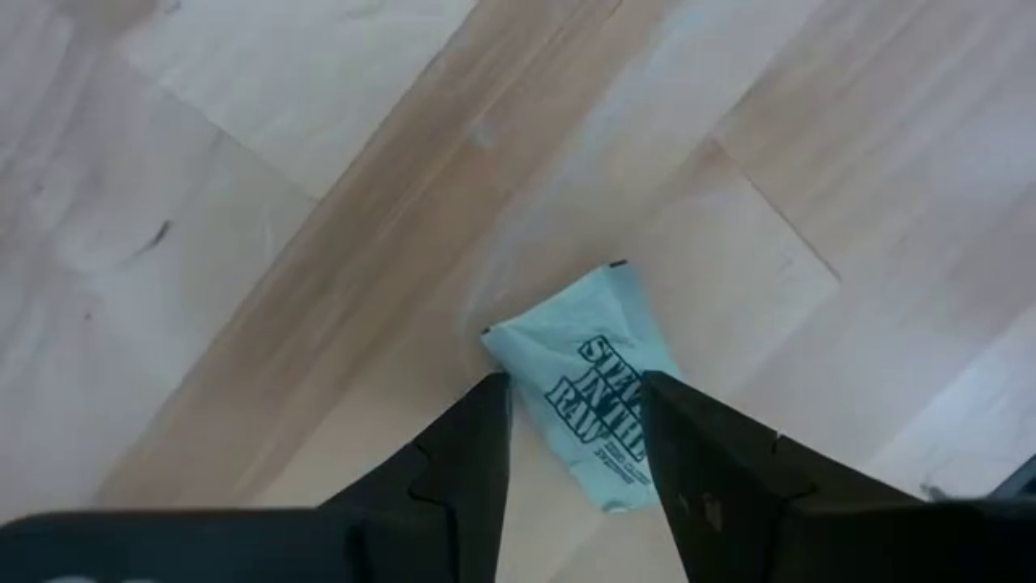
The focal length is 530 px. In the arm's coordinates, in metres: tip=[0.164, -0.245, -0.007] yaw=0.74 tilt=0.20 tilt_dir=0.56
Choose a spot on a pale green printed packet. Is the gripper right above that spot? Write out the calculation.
Pale green printed packet: pixel (591, 397)
Going straight down, the gripper lands at: (570, 388)
Offset right in the image ≈ 0.004 m
Offset up in the image ≈ -0.003 m
Image right, in the arm's axes = (cos(yaw), sin(yaw)) = (cos(0.74), sin(0.74)) = (0.738, 0.674)
Image up, in the arm's axes = (-sin(yaw), cos(yaw)) = (-0.674, 0.738)
Move = offset right · image right + offset up · image up = 0.004 · (0.738, 0.674) + (-0.003) · (-0.674, 0.738) = (0.005, 0.000) m
Goal = tip + move = (0.164, -0.245) + (0.005, 0.000) = (0.169, -0.245) m
Distance to move = √(0.005² + 0.000²) = 0.005 m
Lined up (within 0.02 m)? 0.005 < 0.02, so yes
